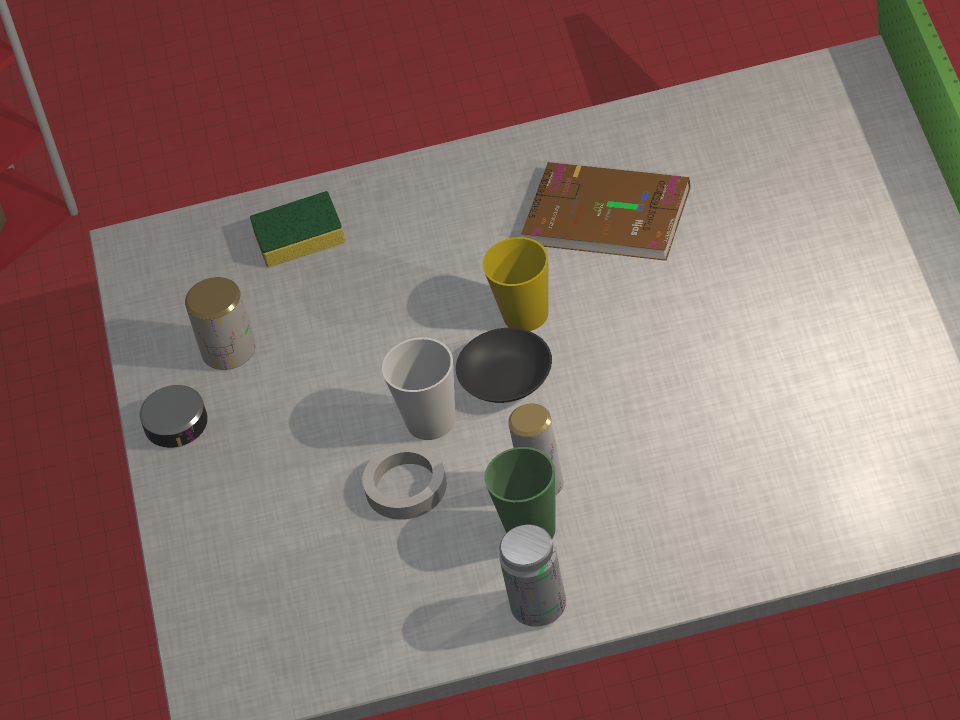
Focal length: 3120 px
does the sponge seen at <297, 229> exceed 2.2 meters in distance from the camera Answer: yes
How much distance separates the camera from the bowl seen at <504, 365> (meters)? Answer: The bowl seen at <504, 365> has a depth from the camera of 4.07 meters.
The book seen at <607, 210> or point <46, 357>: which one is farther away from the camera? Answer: Between the book seen at <607, 210> and point <46, 357>, the greater distance from the camera belongs to point <46, 357>.
